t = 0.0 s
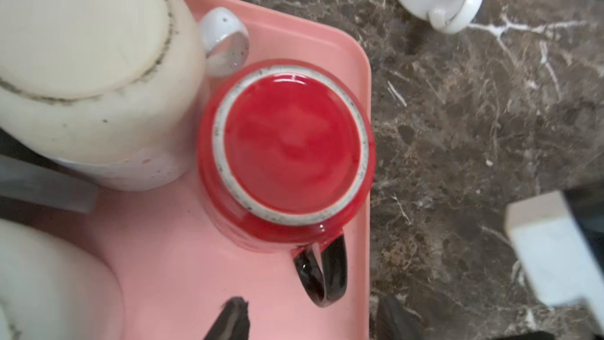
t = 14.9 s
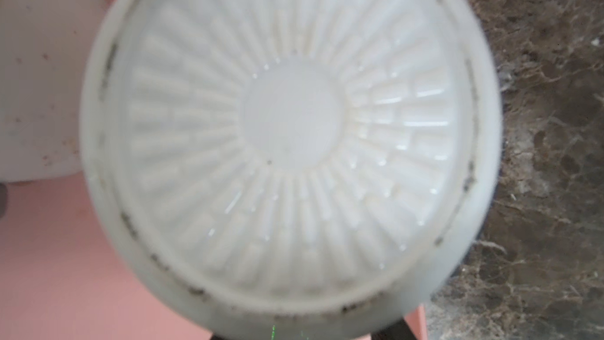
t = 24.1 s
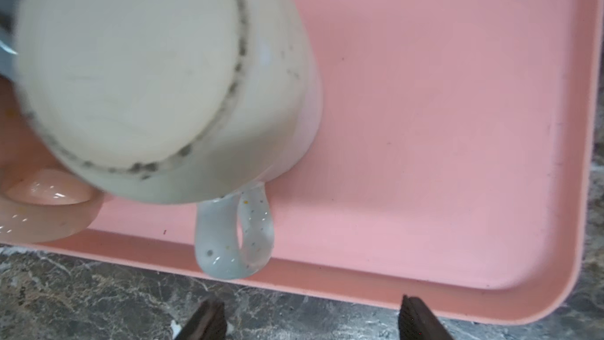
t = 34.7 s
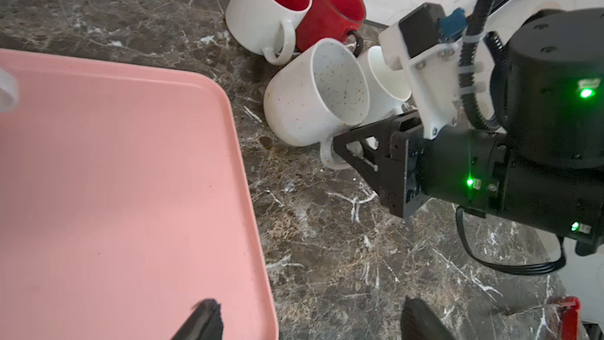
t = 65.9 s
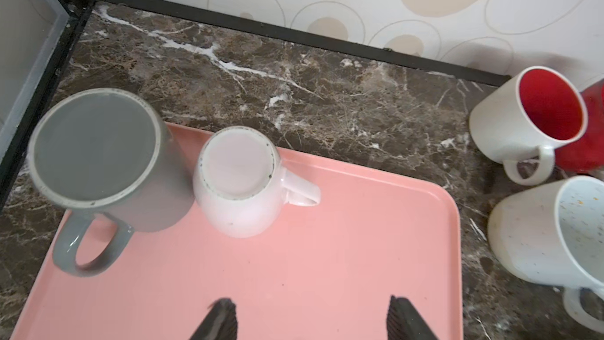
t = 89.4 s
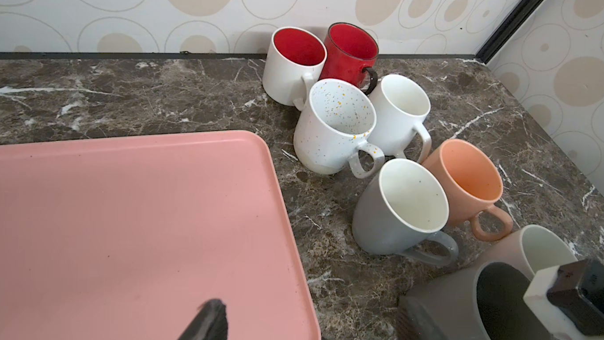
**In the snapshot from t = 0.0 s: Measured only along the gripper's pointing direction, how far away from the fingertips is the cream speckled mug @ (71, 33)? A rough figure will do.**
5 cm

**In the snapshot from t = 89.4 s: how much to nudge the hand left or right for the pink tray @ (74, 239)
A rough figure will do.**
left: 22 cm

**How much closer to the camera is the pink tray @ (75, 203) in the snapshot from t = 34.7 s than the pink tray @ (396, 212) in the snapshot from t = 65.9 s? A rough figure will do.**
11 cm

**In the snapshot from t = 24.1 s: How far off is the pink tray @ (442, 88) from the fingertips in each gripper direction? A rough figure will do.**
right: 7 cm / up: 4 cm / forward: 9 cm

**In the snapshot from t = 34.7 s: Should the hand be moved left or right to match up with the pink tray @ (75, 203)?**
left

